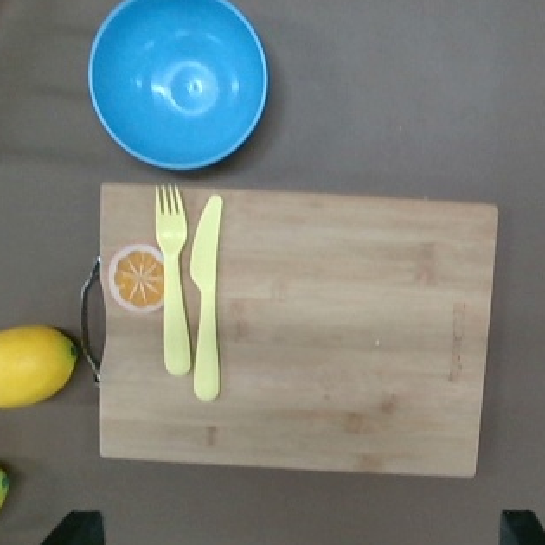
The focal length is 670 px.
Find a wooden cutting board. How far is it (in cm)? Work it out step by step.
Position in the image: (353, 300)
Edges: (105, 320), (487, 341)
Span in the image = √((487 - 105)² + (341 - 320)²) = 383 px
Physical span ≈ 32.3 cm
Depth = focal length × physical span / span in the image = 670 × 32.3 / 383 = 56.5 cm
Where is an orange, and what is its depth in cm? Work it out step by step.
Position in the image: (135, 272)
Edges: (136, 244), (136, 310)
Span in the image = 310 - 244 = 66 px
Physical span ≈ 5.5 cm
Depth = focal length × physical span / span in the image = 670 × 5.5 / 66 = 55.8 cm
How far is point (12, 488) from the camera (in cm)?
59.2
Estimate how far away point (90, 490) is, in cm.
59.3
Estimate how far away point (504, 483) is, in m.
0.596
